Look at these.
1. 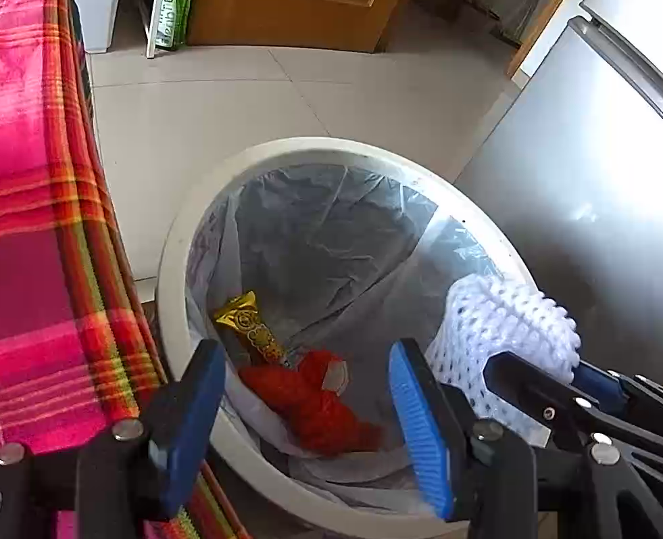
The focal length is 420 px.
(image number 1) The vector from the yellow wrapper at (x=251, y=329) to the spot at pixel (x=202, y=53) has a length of 111.5 centimetres.
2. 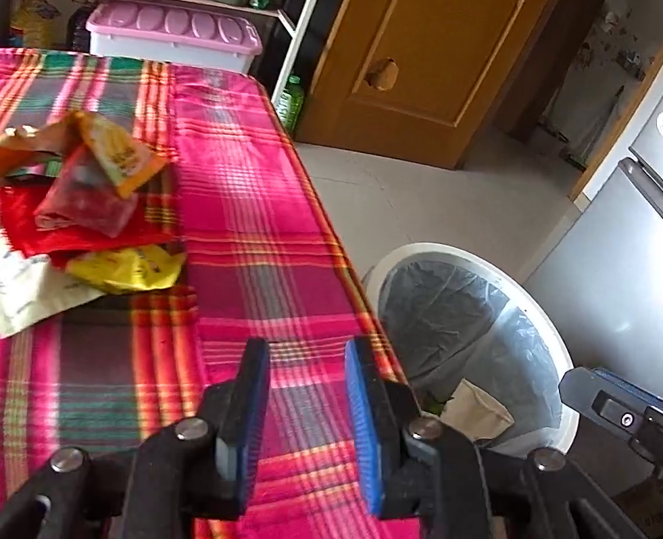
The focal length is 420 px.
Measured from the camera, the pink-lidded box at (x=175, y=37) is 96.1 centimetres away.
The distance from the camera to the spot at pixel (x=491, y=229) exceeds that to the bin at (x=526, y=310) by 115.0 centimetres.
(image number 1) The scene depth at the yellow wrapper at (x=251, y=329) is 31.2 centimetres.
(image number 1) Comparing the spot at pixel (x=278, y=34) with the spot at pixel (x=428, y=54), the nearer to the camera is the spot at pixel (x=278, y=34).
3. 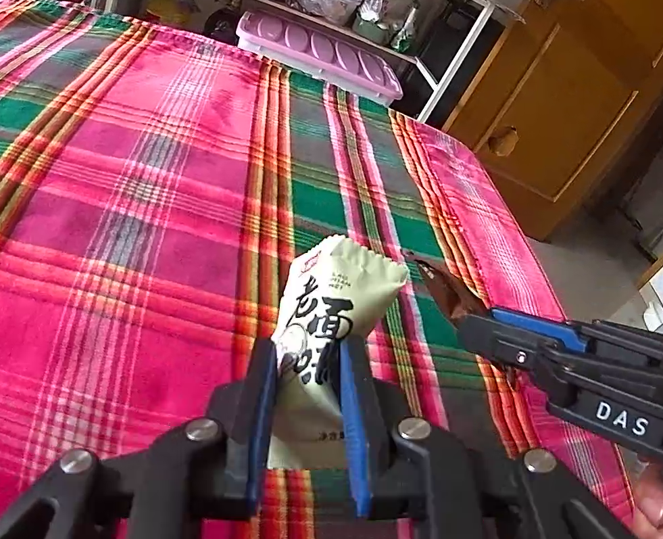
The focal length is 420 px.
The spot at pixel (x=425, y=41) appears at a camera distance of 132.0 centimetres.
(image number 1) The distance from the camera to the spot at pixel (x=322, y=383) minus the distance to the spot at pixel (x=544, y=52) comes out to -156.9 centimetres.
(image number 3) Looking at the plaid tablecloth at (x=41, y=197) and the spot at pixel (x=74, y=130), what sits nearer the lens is the plaid tablecloth at (x=41, y=197).
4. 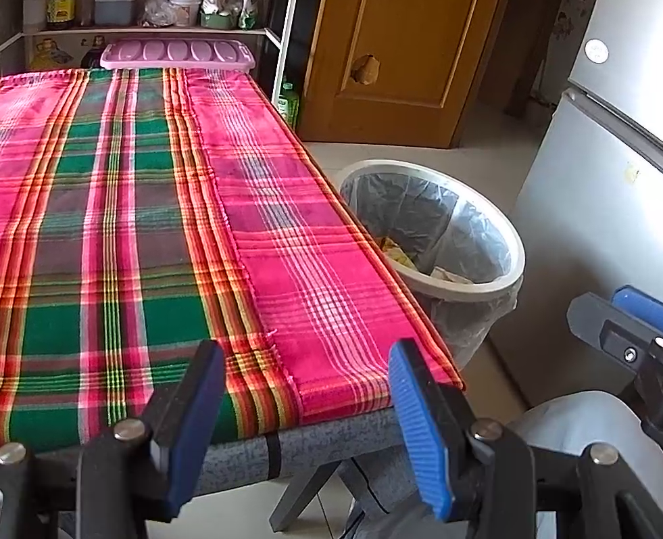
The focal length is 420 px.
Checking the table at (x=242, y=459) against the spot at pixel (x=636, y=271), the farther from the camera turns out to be the spot at pixel (x=636, y=271).
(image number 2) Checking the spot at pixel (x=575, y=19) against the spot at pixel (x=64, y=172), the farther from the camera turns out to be the spot at pixel (x=575, y=19).
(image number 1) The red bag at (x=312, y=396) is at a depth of 31.7 centimetres.
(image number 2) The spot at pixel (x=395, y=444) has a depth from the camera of 7.5 centimetres.
